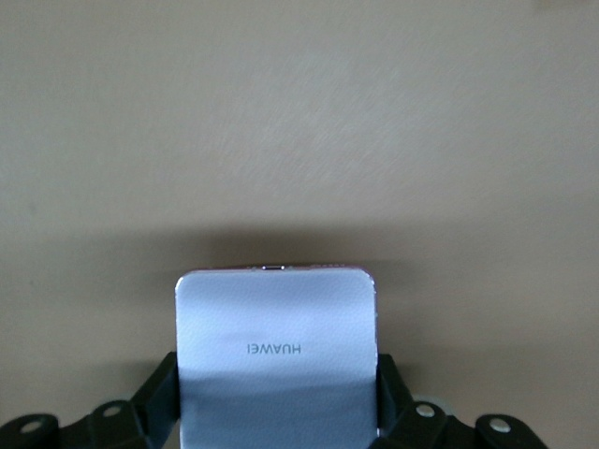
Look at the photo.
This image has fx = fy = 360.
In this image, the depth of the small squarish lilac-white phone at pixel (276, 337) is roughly 13.0 cm.
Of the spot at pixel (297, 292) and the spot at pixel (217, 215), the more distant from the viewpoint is the spot at pixel (217, 215).
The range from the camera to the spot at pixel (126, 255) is 15.1 cm.
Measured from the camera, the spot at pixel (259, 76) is 14.5 cm away.
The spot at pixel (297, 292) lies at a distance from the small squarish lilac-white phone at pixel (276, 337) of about 1.8 cm.
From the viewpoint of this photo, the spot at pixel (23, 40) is 14.3 cm away.
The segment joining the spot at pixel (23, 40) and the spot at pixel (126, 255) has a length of 9.4 cm.
